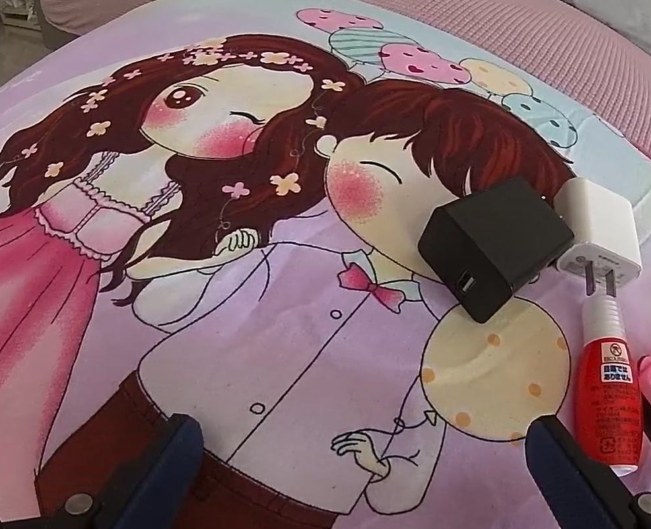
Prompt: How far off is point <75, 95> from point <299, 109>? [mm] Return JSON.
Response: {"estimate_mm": 142}

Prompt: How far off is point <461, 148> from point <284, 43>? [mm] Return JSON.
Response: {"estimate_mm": 135}

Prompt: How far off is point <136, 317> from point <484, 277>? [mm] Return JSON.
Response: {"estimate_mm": 124}

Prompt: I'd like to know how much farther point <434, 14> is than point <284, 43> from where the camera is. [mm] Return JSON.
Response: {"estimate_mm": 119}

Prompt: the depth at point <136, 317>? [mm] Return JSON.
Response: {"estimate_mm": 132}

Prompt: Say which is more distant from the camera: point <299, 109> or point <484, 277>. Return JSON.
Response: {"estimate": "point <299, 109>"}

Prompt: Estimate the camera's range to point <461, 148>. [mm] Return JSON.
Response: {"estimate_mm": 196}

